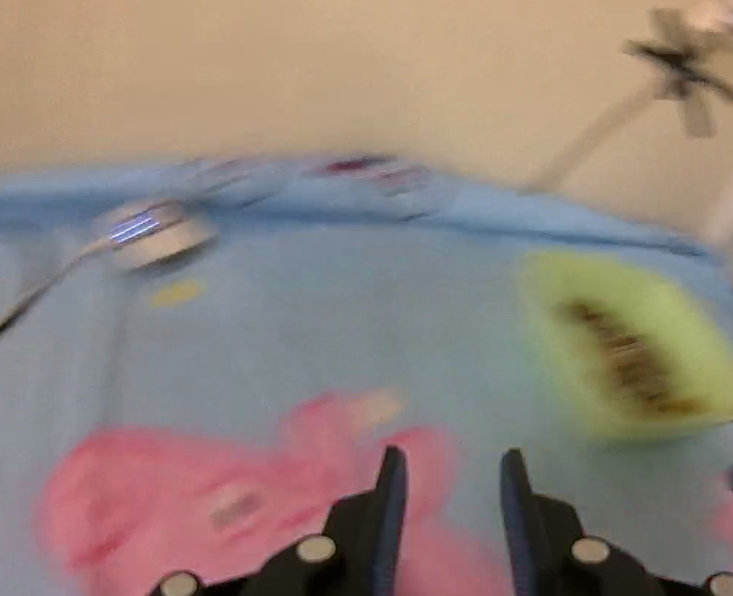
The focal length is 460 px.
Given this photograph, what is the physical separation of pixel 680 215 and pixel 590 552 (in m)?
0.665

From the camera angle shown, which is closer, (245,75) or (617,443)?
(617,443)

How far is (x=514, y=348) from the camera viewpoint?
1.039ft

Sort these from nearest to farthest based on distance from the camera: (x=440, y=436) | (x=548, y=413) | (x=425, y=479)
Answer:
(x=425, y=479)
(x=440, y=436)
(x=548, y=413)

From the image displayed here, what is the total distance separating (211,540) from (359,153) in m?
0.332

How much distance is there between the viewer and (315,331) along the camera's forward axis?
28.9 cm

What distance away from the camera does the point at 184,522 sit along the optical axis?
0.591 ft

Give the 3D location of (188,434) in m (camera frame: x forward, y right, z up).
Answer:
(0.215, -0.094, -0.066)

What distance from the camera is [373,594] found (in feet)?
0.214

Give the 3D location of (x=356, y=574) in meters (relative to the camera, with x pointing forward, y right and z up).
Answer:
(0.070, -0.004, -0.048)

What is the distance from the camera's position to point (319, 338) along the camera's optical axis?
0.937 feet

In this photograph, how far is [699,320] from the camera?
32.4cm

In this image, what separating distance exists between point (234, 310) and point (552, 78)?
14.13 inches

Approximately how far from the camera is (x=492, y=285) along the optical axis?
0.371m

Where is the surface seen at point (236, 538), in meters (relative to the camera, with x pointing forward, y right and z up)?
(0.180, -0.063, -0.104)

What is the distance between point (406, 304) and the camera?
1.076 feet

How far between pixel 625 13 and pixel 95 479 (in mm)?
558

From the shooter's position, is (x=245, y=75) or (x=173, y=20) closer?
(x=173, y=20)

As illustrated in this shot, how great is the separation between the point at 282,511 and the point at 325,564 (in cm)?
14.1

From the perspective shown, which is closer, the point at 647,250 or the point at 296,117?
the point at 296,117

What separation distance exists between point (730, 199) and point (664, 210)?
16.1cm

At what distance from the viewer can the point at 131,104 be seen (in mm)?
321

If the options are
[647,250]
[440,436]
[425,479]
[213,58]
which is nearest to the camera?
[425,479]
